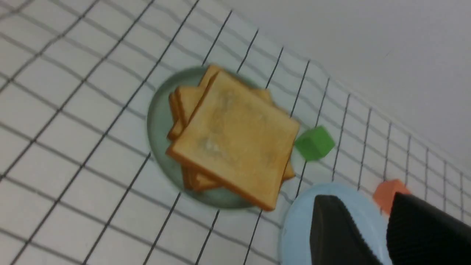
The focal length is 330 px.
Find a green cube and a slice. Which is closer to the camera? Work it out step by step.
Green cube: at (314, 144), depth ≈ 42.7 cm
Slice: at (233, 144), depth ≈ 33.2 cm
Comparison: 33.2 < 42.7
Closer: slice
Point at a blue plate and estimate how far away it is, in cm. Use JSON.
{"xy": [295, 249], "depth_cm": 39.0}
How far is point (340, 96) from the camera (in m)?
0.523
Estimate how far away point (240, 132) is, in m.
0.344
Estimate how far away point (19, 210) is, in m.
0.273
